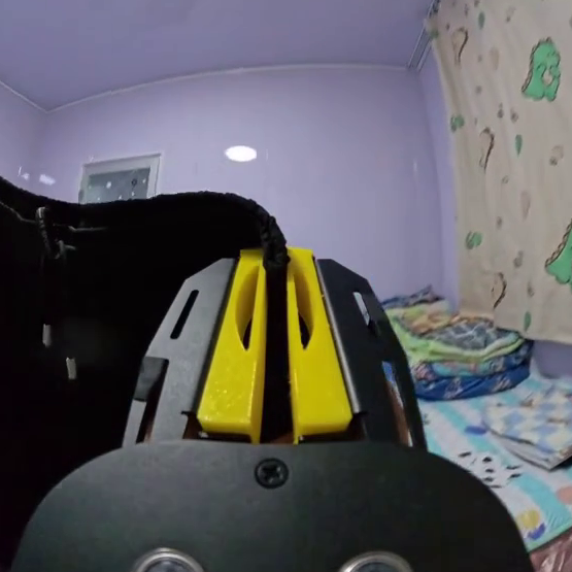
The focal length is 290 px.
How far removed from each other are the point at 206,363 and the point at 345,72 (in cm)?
292.4

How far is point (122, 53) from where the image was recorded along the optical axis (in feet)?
6.172

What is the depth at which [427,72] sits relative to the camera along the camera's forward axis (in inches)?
76.10

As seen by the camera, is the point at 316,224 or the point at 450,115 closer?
the point at 450,115

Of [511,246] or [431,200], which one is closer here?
[511,246]

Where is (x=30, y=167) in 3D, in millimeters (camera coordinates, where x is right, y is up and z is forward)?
(-2945, 1262, 2370)

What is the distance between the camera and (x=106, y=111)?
7.910 ft

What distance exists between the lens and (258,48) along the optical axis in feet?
6.663

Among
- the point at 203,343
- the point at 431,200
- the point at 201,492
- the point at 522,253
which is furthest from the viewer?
the point at 431,200

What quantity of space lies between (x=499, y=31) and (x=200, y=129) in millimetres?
2385

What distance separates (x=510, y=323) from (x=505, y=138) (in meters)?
0.937

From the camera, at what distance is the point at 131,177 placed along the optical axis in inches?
93.52

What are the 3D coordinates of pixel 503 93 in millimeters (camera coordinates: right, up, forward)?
(1157, 961, 1052)

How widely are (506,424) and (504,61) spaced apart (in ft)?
5.598

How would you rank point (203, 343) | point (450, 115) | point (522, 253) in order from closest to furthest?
point (203, 343) < point (522, 253) < point (450, 115)

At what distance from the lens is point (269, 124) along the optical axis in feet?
7.336

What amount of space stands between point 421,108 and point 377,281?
1601mm

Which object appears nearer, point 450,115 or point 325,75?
point 450,115

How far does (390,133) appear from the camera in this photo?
7.045 ft

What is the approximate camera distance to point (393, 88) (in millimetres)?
2142

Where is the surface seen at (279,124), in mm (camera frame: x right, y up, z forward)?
(-49, 1365, 2228)

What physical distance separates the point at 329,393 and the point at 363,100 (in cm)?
273.8

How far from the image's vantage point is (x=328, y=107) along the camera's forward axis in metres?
2.190
